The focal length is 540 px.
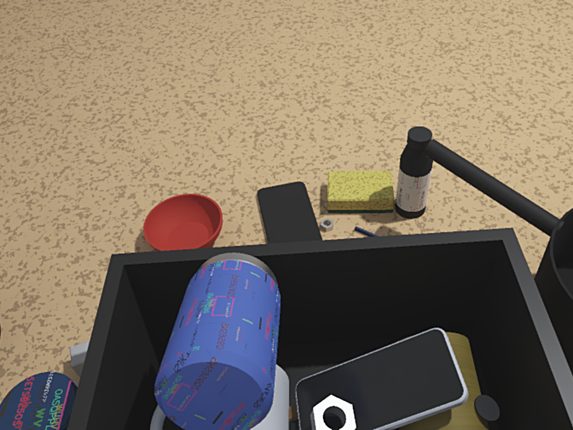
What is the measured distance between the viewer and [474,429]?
1.449ft

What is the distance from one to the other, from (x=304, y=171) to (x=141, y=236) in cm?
25.6

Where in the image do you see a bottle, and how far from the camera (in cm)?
(413,174), 68.6 cm

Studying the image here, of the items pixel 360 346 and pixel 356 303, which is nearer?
pixel 356 303

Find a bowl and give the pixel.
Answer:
(183, 223)

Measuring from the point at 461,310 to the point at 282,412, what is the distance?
237 millimetres

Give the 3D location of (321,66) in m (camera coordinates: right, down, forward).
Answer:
(0.067, -0.278, 1.019)

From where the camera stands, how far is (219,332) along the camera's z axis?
1.264 ft

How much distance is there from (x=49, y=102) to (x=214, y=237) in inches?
19.69

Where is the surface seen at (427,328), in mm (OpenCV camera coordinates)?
(160, 128, 609)

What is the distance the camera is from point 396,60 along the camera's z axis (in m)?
1.017

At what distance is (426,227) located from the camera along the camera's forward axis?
0.735m

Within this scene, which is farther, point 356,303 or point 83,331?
point 83,331

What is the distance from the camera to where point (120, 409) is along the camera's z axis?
480 millimetres

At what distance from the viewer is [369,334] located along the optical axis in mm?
615

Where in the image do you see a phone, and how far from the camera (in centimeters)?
(388, 385), 46.1 centimeters

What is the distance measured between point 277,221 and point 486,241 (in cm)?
32.2

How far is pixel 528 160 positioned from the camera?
80.8 cm

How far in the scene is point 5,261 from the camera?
0.752 m
